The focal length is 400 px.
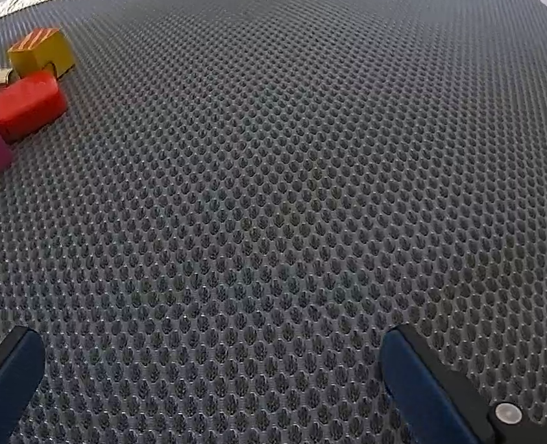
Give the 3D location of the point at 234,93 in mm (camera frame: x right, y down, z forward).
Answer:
(-20, -69, 208)

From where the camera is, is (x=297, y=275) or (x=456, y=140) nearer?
(x=297, y=275)

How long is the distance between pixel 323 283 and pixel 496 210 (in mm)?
85

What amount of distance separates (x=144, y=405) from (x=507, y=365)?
0.409 ft

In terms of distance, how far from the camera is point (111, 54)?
0.816 ft

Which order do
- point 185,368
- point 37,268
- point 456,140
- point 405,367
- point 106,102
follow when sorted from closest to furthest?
1. point 405,367
2. point 185,368
3. point 37,268
4. point 456,140
5. point 106,102

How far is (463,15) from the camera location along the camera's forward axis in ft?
0.869

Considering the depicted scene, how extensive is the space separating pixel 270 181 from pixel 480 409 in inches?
4.90

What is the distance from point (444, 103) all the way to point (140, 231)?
16.7 centimetres

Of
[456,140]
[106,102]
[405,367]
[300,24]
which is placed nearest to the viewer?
[405,367]

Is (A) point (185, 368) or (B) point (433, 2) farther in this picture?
(B) point (433, 2)

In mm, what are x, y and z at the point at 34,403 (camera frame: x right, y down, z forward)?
(-82, 66, 114)

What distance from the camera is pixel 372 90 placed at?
0.205 metres

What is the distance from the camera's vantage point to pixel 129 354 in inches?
5.01

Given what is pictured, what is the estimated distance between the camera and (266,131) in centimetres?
18.7

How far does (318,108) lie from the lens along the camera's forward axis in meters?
0.196

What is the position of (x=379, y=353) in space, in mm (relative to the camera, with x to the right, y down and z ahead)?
(36, 43, 124)

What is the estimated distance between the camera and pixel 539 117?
0.192 metres

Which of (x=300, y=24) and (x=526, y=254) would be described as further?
(x=300, y=24)

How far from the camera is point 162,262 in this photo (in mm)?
149

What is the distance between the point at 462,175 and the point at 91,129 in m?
0.189

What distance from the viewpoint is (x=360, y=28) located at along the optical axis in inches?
9.72

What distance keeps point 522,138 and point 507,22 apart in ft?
0.512
